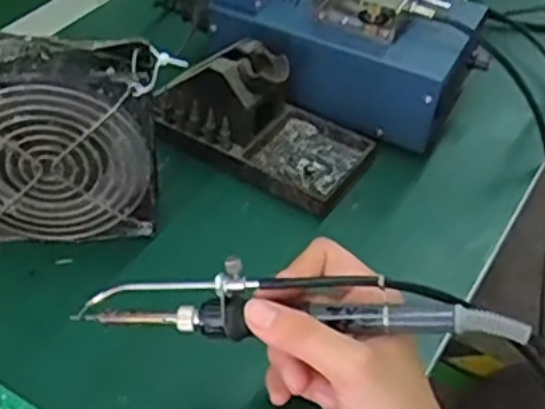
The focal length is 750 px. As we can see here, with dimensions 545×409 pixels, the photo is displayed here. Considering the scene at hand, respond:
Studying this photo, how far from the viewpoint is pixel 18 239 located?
0.460m

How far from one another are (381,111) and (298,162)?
6.9cm

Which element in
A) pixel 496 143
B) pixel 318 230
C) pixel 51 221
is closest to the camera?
pixel 51 221

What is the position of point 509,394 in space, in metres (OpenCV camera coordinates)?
(0.397, 0.319, 1.276)

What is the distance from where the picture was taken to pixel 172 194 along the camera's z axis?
0.490m

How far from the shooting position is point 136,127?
1.371 feet

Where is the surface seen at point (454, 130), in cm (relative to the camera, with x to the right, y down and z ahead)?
(14.7, -6.0, 61.4)

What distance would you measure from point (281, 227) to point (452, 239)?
0.120m

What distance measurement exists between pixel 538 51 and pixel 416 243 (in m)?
0.232

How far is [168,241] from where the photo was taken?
477mm

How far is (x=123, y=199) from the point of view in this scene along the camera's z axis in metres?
0.446

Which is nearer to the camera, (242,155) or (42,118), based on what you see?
(42,118)

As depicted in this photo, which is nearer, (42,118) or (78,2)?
(42,118)

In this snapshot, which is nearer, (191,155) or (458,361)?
(191,155)

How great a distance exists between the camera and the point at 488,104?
0.569 meters

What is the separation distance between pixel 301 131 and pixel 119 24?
235 mm

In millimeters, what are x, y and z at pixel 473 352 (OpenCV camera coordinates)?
(354, 260, 1340)

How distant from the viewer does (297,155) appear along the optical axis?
529 millimetres

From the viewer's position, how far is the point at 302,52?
533 mm

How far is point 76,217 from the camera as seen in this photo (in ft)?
1.482

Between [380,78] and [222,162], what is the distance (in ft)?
0.398

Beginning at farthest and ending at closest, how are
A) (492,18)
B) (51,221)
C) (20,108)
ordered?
1. (492,18)
2. (51,221)
3. (20,108)

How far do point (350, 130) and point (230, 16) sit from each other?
0.119 metres
